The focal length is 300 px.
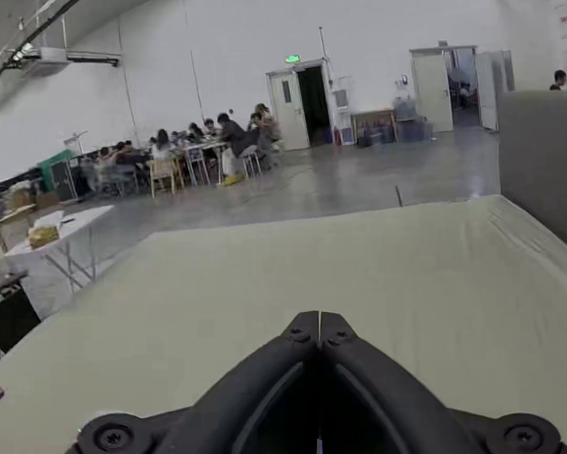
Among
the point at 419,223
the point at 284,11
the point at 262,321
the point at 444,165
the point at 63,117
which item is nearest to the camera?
the point at 262,321

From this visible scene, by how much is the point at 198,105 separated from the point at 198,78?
756 millimetres

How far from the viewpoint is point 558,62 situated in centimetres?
470.5

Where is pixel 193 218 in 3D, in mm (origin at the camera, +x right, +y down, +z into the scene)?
(-1161, -88, 3751)

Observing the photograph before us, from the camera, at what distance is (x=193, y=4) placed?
6.55 m

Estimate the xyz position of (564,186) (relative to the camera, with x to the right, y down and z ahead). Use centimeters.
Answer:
(91.9, -10.5, 67.9)

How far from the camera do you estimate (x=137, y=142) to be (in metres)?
8.60

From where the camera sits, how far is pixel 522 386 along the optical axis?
1.301 feet

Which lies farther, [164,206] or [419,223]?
[164,206]

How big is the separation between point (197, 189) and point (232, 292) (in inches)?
192.72

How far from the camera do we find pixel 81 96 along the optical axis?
27.320ft

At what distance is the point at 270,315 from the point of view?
84.0 centimetres

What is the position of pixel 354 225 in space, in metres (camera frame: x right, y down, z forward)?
(0.315, -0.003, 1.298)

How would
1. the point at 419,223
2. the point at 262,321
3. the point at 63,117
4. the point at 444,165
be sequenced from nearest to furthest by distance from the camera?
the point at 262,321 < the point at 419,223 < the point at 444,165 < the point at 63,117

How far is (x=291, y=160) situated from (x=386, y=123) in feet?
7.76

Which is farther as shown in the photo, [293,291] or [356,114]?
[356,114]

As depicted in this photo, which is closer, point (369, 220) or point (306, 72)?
point (369, 220)

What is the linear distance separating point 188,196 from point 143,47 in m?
5.84

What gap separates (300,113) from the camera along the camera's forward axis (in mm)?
7245

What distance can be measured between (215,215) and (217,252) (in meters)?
2.42

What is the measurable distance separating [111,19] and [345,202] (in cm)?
972.6

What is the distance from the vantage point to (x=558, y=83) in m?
2.82

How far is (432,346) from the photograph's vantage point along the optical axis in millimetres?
583
